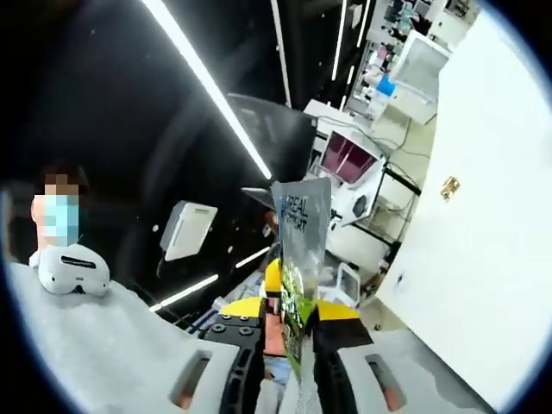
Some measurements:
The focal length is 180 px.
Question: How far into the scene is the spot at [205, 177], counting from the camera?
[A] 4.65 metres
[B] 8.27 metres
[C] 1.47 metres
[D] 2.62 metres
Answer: [D]

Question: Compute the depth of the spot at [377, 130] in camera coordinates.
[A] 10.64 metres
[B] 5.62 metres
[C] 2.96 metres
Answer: [C]

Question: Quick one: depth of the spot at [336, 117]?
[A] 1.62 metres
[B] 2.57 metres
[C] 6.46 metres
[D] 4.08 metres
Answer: [D]

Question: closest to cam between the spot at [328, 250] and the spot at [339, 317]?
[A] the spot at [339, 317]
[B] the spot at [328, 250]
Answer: [A]

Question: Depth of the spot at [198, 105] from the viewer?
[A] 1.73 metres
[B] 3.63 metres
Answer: [A]

